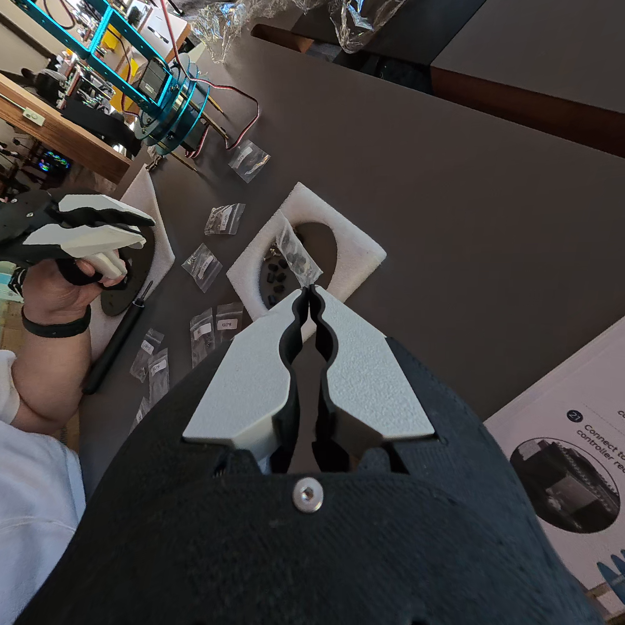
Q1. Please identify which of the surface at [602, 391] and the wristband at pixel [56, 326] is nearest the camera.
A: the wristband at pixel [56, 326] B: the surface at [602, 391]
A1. B: the surface at [602, 391]

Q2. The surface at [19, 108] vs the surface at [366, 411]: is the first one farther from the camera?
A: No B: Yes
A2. B: Yes

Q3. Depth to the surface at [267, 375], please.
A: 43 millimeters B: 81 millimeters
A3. B: 81 millimeters

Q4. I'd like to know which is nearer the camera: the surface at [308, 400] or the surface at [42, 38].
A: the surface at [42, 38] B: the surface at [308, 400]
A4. B: the surface at [308, 400]

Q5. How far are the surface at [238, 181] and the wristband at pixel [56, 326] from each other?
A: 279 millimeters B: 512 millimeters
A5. A: 279 millimeters

